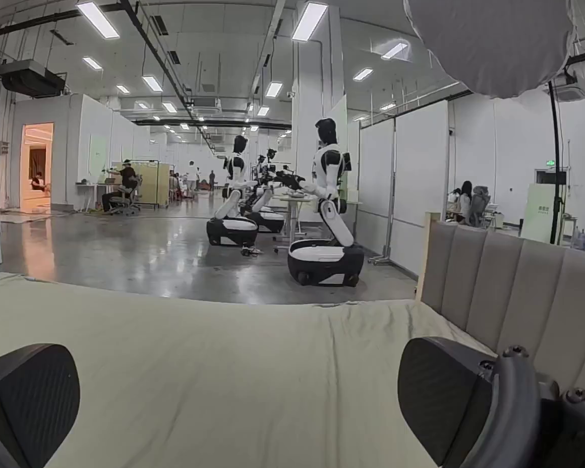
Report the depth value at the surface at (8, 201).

approx. 15.9 feet

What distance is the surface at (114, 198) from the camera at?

approx. 19.0 feet

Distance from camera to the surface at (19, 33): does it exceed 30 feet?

no

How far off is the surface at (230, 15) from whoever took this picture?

approx. 18.0 feet

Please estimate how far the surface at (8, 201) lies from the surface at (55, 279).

approx. 19.6 feet

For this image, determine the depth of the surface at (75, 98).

approx. 16.8 feet

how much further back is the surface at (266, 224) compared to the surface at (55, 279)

approx. 9.8 feet

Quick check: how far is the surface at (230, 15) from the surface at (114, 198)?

approx. 17.4 feet

